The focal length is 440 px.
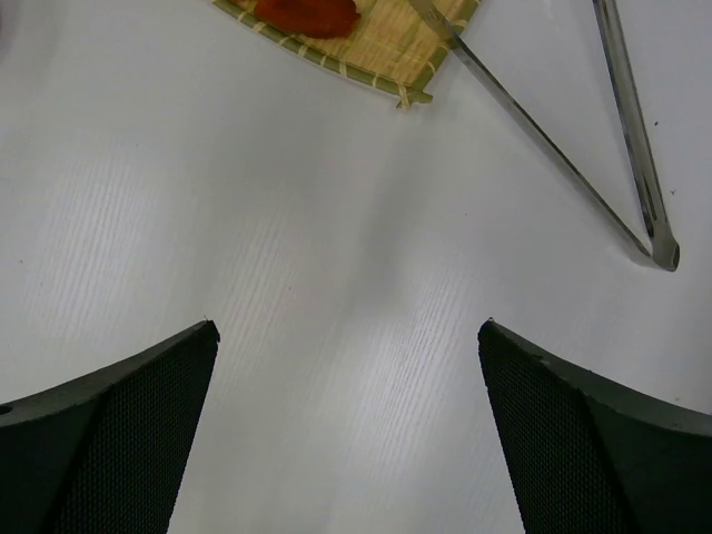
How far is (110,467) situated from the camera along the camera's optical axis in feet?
0.282

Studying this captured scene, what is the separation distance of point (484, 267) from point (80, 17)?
1.071 ft

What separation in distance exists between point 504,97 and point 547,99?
3.0 cm

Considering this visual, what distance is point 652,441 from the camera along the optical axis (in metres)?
0.065

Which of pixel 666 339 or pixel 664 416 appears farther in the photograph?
pixel 666 339

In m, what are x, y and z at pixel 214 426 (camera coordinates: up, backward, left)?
(-0.111, -0.308, 0.101)

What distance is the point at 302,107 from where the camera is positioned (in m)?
0.295

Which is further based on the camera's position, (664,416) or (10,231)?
(10,231)

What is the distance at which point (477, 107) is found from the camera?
29.3 cm

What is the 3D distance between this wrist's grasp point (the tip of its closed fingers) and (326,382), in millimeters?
167

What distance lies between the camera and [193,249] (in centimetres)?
30.2

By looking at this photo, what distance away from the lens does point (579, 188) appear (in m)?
0.296

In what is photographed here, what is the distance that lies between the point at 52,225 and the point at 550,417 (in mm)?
335

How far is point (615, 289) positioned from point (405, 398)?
0.164 m

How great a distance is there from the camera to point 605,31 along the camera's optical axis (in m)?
0.290

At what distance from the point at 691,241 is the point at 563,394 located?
0.924ft

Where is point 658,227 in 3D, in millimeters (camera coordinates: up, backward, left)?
(30, -294, -206)

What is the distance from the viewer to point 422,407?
1.002 ft

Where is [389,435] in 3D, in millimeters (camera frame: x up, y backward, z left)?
(-116, -307, -24)

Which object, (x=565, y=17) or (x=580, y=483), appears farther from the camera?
(x=565, y=17)

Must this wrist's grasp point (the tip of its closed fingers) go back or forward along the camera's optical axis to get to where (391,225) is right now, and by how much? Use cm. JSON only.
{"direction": "forward", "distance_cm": 14.9}

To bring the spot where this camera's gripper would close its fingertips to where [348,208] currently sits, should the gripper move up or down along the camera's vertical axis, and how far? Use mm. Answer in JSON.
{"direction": "up", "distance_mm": 63}

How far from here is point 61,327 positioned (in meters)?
0.306

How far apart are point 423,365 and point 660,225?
0.617ft

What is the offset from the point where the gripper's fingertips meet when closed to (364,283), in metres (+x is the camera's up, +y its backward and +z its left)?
(0.012, -0.151, -0.010)
